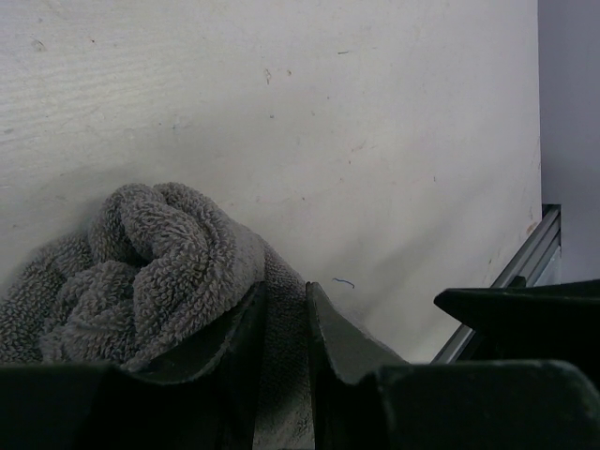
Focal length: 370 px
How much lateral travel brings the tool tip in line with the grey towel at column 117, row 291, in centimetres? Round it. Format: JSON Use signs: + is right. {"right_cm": -5}
